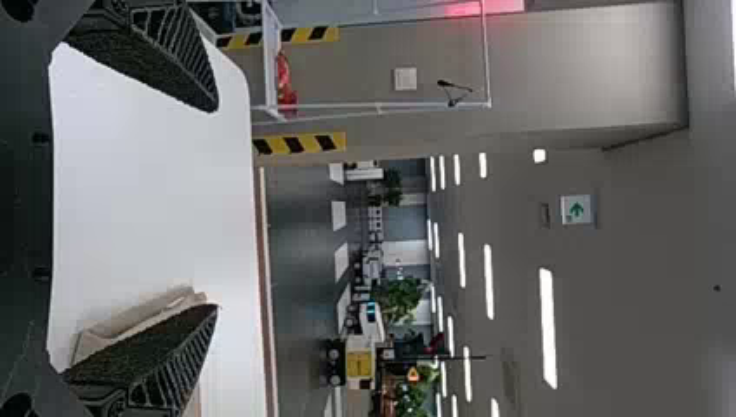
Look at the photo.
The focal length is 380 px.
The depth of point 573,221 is 300 cm.
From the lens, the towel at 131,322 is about 34 cm away.
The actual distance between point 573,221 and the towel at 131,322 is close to 324 cm.
